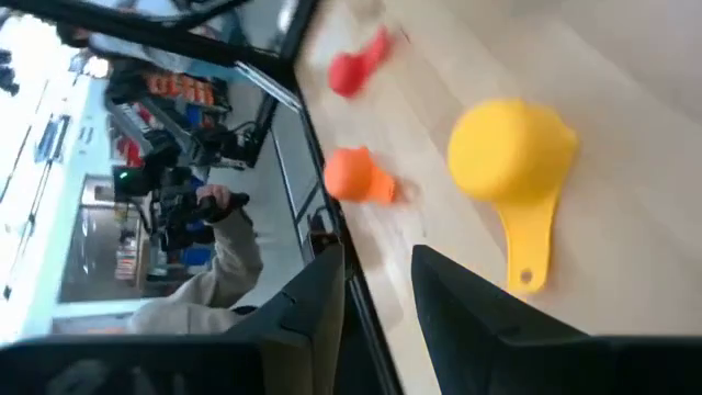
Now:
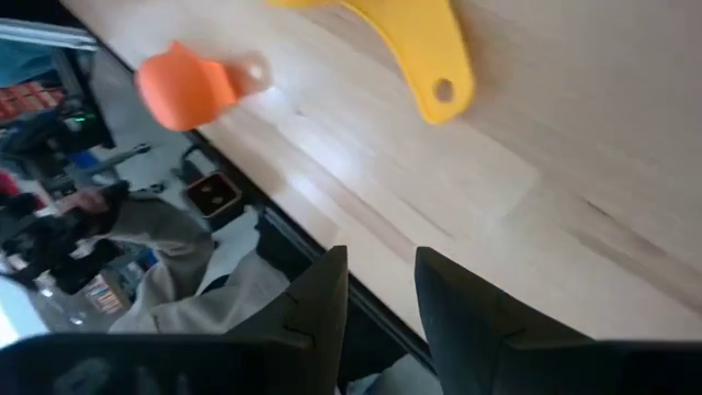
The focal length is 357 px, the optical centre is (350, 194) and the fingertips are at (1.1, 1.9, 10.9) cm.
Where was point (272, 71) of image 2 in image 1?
[422, 202]
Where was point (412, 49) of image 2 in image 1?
[518, 244]
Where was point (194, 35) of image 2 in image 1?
[380, 151]
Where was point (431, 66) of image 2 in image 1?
[526, 261]
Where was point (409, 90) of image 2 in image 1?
[505, 265]
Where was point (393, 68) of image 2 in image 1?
[502, 248]
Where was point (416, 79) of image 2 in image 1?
[513, 262]
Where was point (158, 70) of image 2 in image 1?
[348, 159]
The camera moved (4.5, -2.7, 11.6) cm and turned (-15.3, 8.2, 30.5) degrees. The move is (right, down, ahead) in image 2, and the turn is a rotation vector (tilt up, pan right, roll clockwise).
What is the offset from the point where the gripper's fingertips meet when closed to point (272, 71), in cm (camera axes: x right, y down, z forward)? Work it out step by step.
Same point in image 1: (422, 202)
Lens distortion: small
With the camera's turn undone = (422, 202) rotated by (15.3, -8.2, -30.5) degrees = (343, 84)
Parallax in x = 343 − 272 = 71 px
Pixels from centre = 343 − 350 = -7 px
Depth = (focal length × move right − pixels from centre × move ahead) / parallax = (357 × 4.5 − (-7) × 11.6) / 71 = (1606.5 − (-81.2)) / 71 = 1687.7 / 71 = 23.8 cm
Right of the camera = (x − centre x) × depth / focal length = (272 − 350) × 23.8 / 357 = -5.2 cm
Down from the camera = (y − centre y) × depth / focal length = (71 − 194) × 23.8 / 357 = -8.2 cm
From the fingertips = (right, down, depth) − fingertips = (-5.2, -8.2, 23.8) − (1.1, 1.9, 10.9) = (-6.3, -10.1, 12.9) cm
Between the fingers? no
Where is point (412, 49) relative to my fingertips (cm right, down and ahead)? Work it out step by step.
Same point in image 1: (518, 244)
Lens distortion: small, but the point shifts too little to triangulate reliably
Depth ≈ 15.3 cm
Right of the camera = (x − centre x) × depth / focal length = (412 − 350) × 15.3 / 357 = 2.7 cm
Down from the camera = (y − centre y) × depth / focal length = (49 − 194) × 15.3 / 357 = -6.2 cm
From the fingertips = (right, down, depth) − fingertips = (2.7, -6.2, 15.3) − (1.1, 1.9, 10.9) = (1.6, -8.1, 4.4) cm
Between the fingers? no
